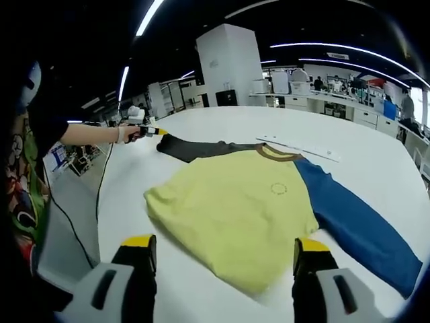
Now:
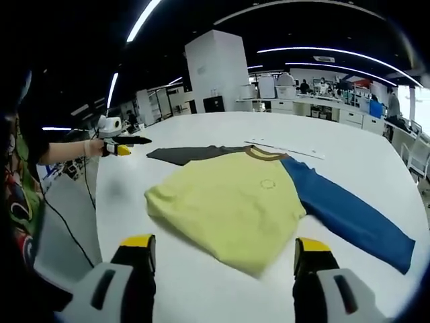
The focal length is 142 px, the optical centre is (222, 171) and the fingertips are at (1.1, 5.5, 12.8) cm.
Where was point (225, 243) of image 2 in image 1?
[224, 255]
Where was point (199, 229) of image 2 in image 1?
[197, 238]
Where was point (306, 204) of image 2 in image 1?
[319, 215]
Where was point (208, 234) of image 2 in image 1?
[207, 243]
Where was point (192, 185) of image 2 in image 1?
[195, 186]
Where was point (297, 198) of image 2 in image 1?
[310, 208]
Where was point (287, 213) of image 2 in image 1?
[298, 224]
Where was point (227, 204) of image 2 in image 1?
[231, 210]
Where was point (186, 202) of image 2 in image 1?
[187, 205]
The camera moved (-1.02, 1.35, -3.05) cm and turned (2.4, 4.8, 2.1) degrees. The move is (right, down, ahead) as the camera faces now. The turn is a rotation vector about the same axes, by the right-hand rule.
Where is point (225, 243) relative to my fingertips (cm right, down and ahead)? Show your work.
In image 1: (224, 255)
Lens distortion: too large to triangulate
Depth ≈ 19.2 cm
Right of the camera ≈ 0.4 cm
Down from the camera ≈ 10.7 cm
Offset = (right, down, depth) − fingertips = (0.4, 10.7, 19.2) − (1.1, 5.5, 12.8) = (-0.7, 5.2, 6.4) cm
Between the fingers? no
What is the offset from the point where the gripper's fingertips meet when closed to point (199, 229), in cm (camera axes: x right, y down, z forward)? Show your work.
In image 1: (197, 238)
Lens distortion: too large to triangulate
Depth ≈ 21.8 cm
Right of the camera ≈ -3.8 cm
Down from the camera ≈ 9.5 cm
Offset = (right, down, depth) − fingertips = (-3.8, 9.5, 21.8) − (1.1, 5.5, 12.8) = (-4.9, 4.0, 9.0) cm
Between the fingers? no
